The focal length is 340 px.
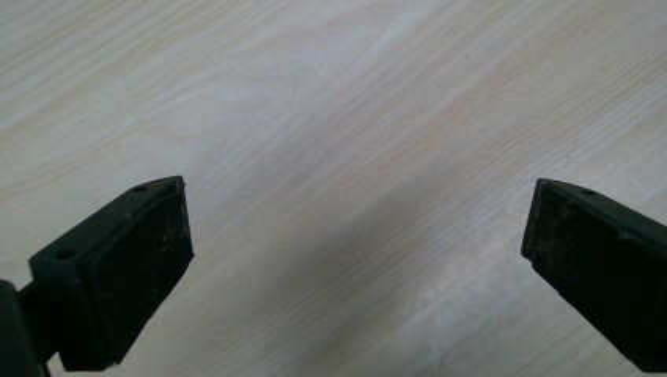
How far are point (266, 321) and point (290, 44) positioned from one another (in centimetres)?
11.9

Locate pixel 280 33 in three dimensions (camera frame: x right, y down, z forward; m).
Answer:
(-0.024, -0.069, 0.151)

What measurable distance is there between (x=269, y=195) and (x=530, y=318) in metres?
0.118

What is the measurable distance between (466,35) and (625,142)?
3.26 inches

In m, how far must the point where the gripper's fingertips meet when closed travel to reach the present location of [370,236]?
0.031

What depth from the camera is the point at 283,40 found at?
0.151m

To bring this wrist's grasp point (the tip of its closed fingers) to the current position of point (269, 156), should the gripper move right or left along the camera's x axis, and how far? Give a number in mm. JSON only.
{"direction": "left", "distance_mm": 37}

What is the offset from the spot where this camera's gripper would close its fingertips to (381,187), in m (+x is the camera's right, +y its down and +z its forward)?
(0.010, -0.008, 0.030)

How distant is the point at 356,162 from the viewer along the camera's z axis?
0.145 m

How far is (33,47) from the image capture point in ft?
0.495

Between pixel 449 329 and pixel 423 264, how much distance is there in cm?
2.8

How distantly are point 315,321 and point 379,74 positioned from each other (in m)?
0.108

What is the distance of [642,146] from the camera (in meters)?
0.146

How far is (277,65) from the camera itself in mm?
150

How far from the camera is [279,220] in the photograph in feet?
0.467

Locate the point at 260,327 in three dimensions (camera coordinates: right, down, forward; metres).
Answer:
(-0.030, 0.056, 0.138)

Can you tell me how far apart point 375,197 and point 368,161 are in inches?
0.61

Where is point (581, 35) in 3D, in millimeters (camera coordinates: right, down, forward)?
(111, -69, 152)

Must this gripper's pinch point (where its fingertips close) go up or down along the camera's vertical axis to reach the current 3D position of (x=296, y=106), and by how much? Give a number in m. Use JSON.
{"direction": "up", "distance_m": 0.043}

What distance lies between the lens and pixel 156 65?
15.0 cm

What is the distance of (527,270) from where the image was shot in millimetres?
141

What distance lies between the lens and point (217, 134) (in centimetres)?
14.6
